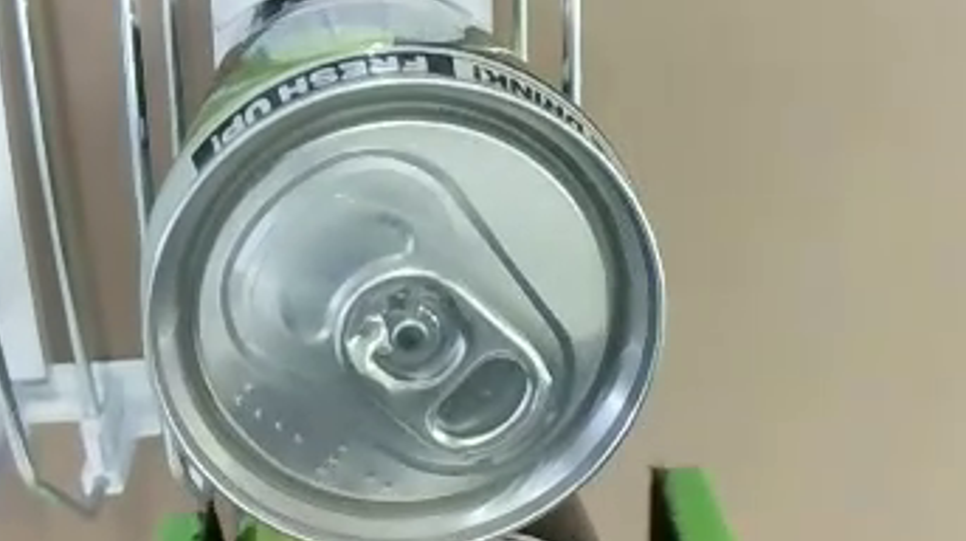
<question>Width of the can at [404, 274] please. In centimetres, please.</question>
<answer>5.5 cm or so.</answer>
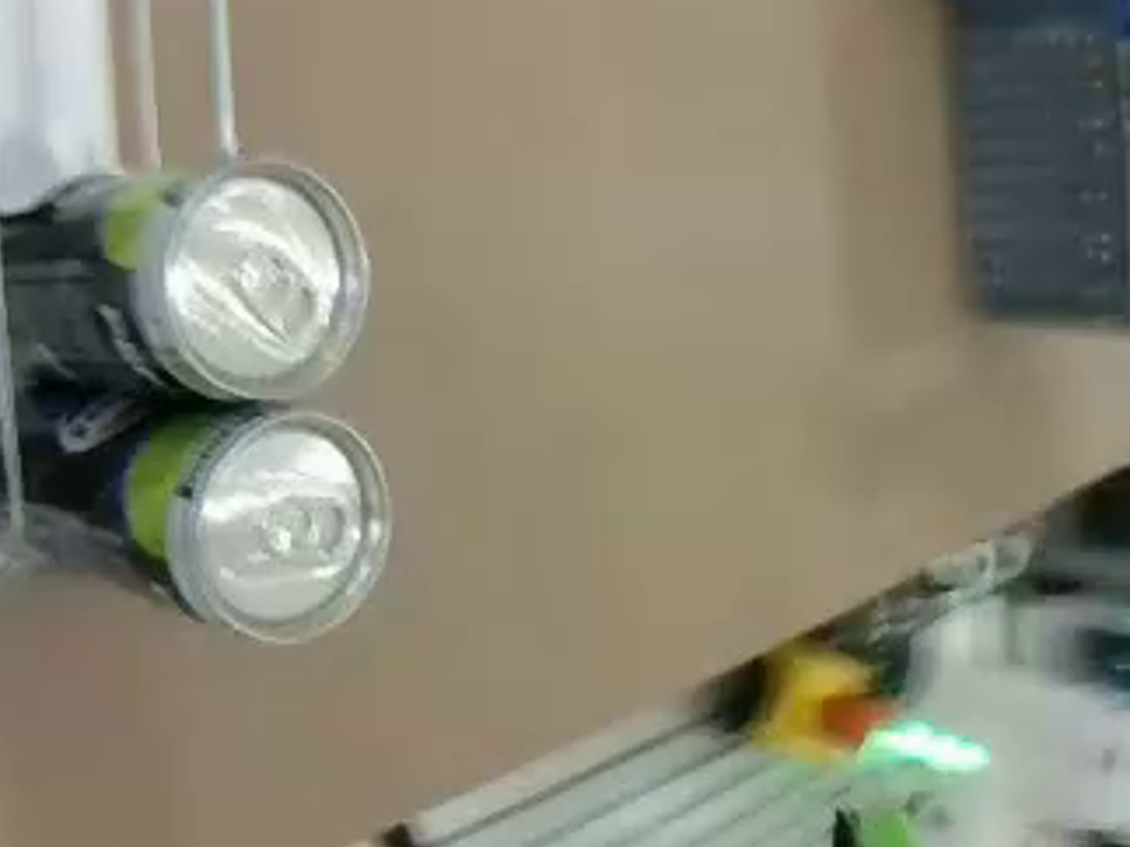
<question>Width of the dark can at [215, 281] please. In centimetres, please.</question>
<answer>4.8 cm or so.</answer>
